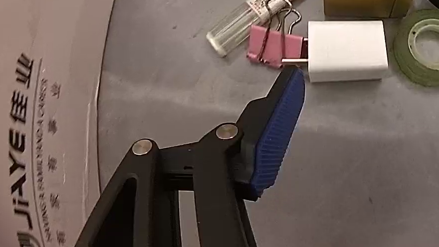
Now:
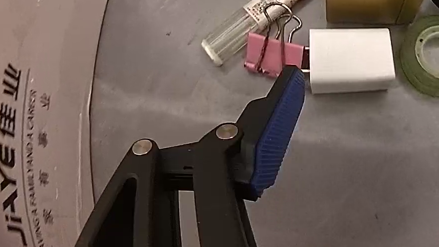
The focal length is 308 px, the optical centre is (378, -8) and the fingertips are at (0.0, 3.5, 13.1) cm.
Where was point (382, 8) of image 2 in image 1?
[376, 2]
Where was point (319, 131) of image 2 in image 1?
[316, 117]
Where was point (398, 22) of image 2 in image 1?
[392, 15]
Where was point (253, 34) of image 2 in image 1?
[255, 26]
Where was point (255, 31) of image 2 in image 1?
[257, 23]
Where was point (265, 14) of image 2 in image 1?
[267, 8]
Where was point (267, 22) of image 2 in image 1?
[269, 15]
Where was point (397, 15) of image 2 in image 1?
[390, 8]
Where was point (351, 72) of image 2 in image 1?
[347, 62]
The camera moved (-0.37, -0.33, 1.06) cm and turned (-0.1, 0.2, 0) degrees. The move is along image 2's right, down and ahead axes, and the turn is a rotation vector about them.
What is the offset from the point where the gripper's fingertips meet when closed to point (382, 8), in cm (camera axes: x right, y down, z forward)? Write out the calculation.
Same point in image 1: (376, 2)
Lens distortion: small
With the camera's turn undone = (376, 2) rotated by (0.1, -0.2, 0) degrees = (375, 1)
Disparity in x = 375 - 382 = -7 px, too small to triangulate
Estimated depth ≈ 16.6 cm
Right of the camera = (x - centre x) · depth / focal length = (382 - 378) · 16.6 / 308 = 0.2 cm
Down from the camera = (y - centre y) · depth / focal length = (8 - (-8)) · 16.6 / 308 = 0.9 cm
Offset = (right, down, depth) - fingertips = (0.2, 0.9, 16.6) - (0.0, 3.5, 13.1) = (0.2, -2.6, 3.5) cm
Between the fingers? no
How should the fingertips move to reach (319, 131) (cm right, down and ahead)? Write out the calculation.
Same point in image 1: (316, 117)
Lens distortion: too large to triangulate
Estimated depth ≈ 14.6 cm
Right of the camera ≈ -3.1 cm
Down from the camera ≈ 7.2 cm
Offset = (right, down, depth) - fingertips = (-3.1, 7.2, 14.6) - (0.0, 3.5, 13.1) = (-3.1, 3.7, 1.5) cm
Between the fingers? no
